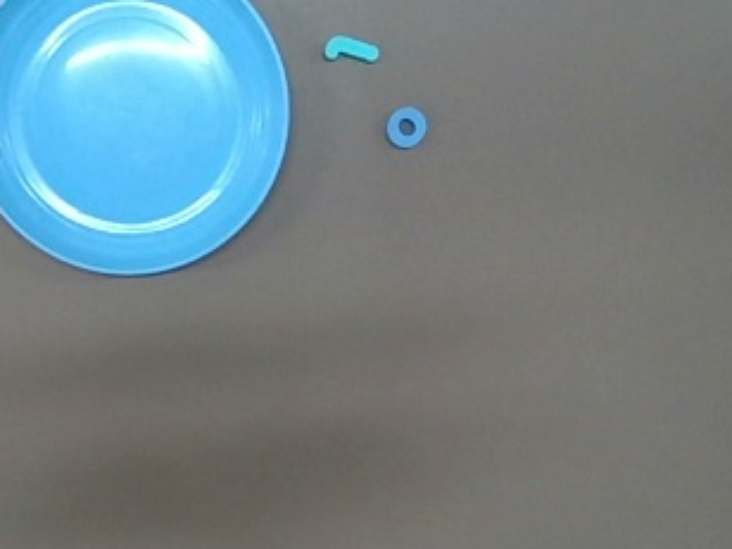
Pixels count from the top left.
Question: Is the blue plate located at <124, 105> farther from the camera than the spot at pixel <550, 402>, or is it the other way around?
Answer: the spot at pixel <550, 402>

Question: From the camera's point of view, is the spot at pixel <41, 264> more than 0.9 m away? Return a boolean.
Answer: false

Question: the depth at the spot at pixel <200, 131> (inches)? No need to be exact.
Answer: 22 in

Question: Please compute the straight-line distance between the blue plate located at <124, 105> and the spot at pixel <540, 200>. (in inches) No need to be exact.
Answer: 11 in

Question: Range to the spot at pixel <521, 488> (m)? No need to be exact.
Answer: 0.65 m

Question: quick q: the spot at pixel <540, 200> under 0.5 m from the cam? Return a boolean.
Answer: false

